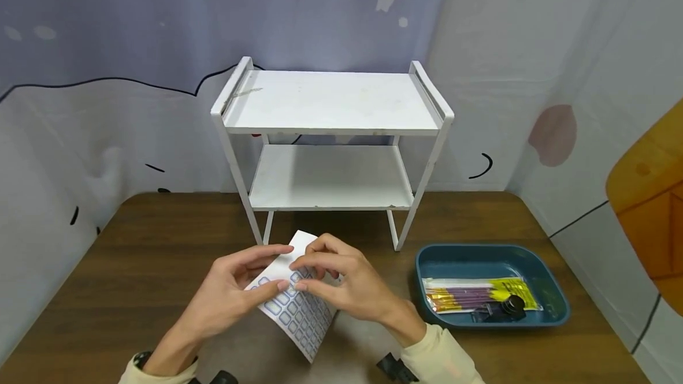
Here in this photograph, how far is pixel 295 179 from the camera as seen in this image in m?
0.537

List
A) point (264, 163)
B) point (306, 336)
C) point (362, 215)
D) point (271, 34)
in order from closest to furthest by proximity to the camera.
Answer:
point (306, 336)
point (271, 34)
point (264, 163)
point (362, 215)

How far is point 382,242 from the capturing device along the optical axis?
25.30 inches

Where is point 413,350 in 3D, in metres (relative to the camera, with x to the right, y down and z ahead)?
(0.079, 0.192, 0.308)

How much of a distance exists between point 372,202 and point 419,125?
0.594 ft

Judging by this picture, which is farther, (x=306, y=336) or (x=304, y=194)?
(x=304, y=194)

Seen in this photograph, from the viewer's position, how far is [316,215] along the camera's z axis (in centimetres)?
69.2

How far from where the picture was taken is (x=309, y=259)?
32.5 cm

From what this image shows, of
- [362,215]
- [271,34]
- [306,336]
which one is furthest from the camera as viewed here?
[362,215]

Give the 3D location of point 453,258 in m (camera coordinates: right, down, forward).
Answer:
(0.238, 0.157, 0.597)

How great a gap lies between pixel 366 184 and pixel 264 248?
265mm

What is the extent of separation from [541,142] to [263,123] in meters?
0.656

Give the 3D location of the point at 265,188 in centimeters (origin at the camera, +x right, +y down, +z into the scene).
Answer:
(-13.9, -0.6, 51.5)

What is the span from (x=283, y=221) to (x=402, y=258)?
290 mm

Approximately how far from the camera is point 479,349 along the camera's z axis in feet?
1.529

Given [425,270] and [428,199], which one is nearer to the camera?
[425,270]

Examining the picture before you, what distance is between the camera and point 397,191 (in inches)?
20.57

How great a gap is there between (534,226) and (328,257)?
0.605 metres

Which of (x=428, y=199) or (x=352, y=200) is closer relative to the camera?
(x=352, y=200)

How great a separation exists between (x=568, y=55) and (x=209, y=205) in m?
0.823

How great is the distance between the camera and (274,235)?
63.2 cm

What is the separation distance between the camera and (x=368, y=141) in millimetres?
628

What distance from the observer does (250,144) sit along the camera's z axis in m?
0.639
